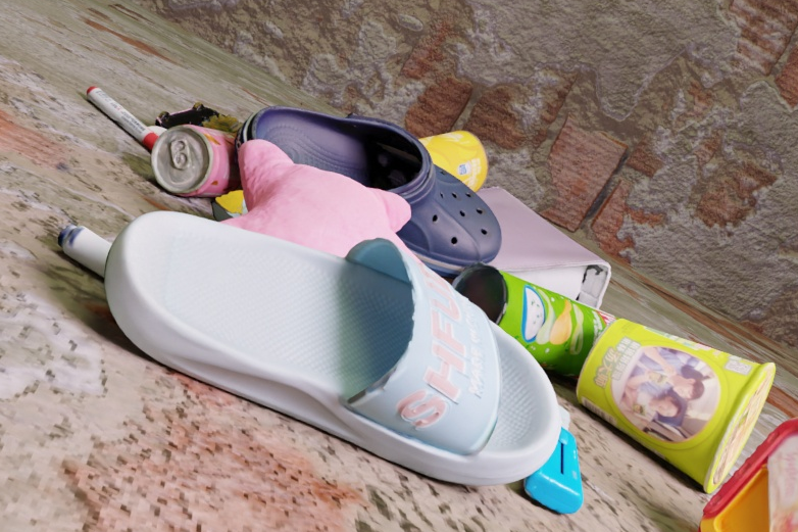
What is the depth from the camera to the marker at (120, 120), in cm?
89.7
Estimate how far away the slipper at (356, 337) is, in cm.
46.1
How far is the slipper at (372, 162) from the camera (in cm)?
78.5
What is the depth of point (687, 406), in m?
0.696
